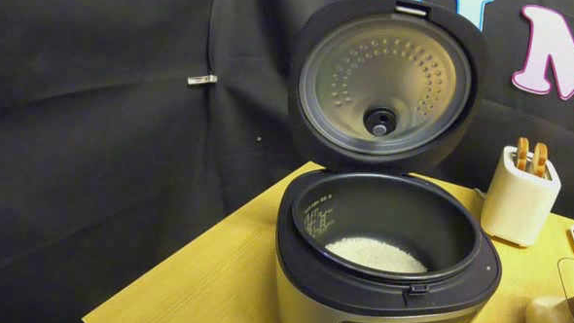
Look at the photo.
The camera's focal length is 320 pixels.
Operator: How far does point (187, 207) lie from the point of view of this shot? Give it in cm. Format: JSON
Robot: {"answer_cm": 105.2}
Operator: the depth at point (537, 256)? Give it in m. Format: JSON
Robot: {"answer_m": 0.449}
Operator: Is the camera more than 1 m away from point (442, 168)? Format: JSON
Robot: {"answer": false}
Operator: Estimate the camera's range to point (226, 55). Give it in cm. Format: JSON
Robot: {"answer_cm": 99.4}
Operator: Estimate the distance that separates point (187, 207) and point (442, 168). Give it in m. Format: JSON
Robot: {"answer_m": 0.848}
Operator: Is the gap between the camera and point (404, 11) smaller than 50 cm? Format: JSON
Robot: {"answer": true}
